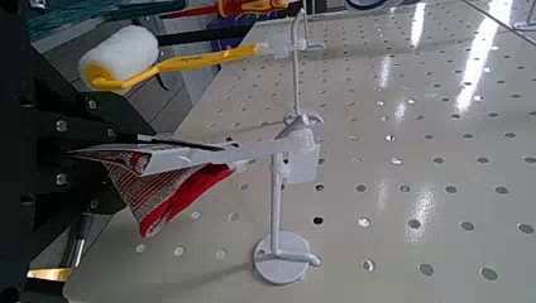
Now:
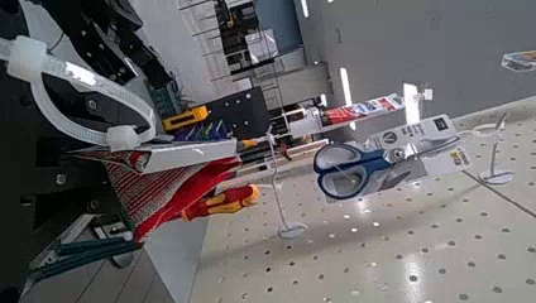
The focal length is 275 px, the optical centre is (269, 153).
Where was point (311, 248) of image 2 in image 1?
[323, 57]
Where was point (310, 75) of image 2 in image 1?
out of view
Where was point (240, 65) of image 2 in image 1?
out of view
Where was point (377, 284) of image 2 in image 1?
[368, 76]
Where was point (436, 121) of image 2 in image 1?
out of view
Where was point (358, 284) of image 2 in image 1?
[353, 76]
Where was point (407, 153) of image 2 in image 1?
out of view
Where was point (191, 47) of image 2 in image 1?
out of view
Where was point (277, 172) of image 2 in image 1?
[313, 16]
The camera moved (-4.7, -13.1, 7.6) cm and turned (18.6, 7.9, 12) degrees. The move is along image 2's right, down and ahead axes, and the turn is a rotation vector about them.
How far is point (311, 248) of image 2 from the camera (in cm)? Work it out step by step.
In image 1: (323, 57)
Lens distortion: small
Corrected for the turn = (323, 57) rotated by (-18.6, -7.9, -12) degrees = (272, 146)
Disparity in y = 146 - 248 = -102 px
Pixels from centre = 146 - 153 = -7 px
Depth = (focal length * move down - pixels from centre * move ahead) / disparity = (275 * (-13.1) - (-7) * 7.6) / (-102) = (-3602.5 - (-53.2)) / (-102) = -3549.3 / (-102) = 34.8 cm
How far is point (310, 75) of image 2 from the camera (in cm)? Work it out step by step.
In image 1: out of view, so can't triangulate
Estimated depth: about 508.9 cm
